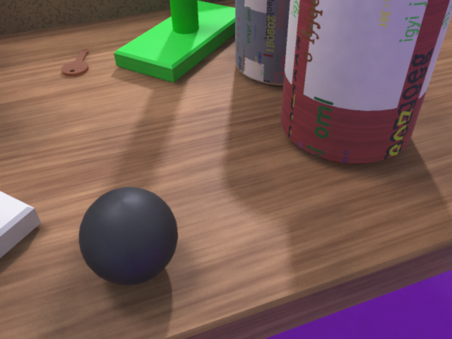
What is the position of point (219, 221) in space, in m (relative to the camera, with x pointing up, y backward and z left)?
(-0.027, -0.227, 0.004)

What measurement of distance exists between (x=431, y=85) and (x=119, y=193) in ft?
0.832

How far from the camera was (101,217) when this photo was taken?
0.577 feet

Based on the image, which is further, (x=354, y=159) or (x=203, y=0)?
(x=203, y=0)

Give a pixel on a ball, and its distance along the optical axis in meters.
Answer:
(128, 236), 0.173 meters

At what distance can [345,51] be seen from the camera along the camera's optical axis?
210 millimetres

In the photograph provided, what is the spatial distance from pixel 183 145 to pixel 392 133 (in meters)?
0.124

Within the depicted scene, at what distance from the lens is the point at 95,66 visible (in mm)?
357

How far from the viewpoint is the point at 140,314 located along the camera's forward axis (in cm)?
18.8

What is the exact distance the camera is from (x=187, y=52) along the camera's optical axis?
339 millimetres

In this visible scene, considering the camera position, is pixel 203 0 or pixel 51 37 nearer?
pixel 51 37

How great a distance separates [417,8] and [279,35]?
116 mm

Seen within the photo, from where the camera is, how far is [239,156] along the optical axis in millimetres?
267

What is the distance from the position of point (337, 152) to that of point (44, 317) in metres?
0.171

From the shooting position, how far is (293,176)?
9.94 inches

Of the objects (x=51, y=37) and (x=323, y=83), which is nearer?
(x=323, y=83)

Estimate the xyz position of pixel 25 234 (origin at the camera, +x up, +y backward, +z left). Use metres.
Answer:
(-0.033, -0.219, 0.101)

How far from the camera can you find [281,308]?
19.5cm
